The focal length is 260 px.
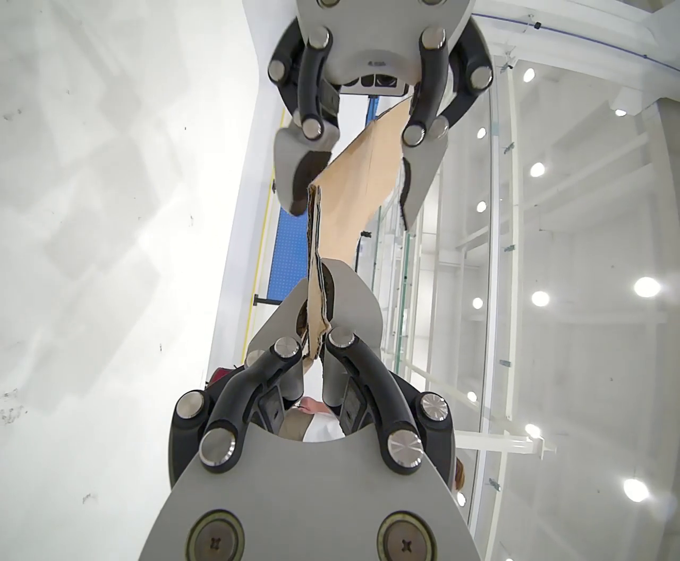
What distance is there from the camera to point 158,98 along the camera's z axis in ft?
0.85

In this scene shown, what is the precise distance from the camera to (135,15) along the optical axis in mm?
210

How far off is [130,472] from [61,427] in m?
0.13

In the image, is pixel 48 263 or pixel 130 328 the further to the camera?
pixel 130 328

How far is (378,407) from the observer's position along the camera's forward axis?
0.07 meters

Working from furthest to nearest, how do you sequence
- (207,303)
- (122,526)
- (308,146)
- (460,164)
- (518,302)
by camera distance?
(460,164) > (518,302) > (207,303) > (122,526) > (308,146)

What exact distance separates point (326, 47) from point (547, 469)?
4334 millimetres

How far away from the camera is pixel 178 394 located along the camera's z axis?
36.3 centimetres

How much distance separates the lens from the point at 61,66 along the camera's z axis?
0.16 m

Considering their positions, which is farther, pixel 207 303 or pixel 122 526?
pixel 207 303

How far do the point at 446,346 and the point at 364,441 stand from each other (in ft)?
15.51

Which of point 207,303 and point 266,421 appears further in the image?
point 207,303

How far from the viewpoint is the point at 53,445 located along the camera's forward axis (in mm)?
188

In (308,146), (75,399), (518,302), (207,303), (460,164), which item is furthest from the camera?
(460,164)

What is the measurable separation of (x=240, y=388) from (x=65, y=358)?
22.6 centimetres

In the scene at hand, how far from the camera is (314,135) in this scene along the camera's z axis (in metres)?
0.14

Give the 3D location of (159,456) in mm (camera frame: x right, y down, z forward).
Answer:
(-220, 248, 330)

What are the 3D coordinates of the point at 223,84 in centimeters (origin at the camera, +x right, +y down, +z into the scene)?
(-15.2, -28.3, 37.5)

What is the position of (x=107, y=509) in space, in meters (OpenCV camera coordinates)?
(-0.225, 0.249, 0.243)

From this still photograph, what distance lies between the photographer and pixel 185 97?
301mm

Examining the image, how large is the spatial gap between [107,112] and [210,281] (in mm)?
261

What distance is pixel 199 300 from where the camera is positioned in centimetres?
39.0

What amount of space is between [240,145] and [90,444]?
1.510ft
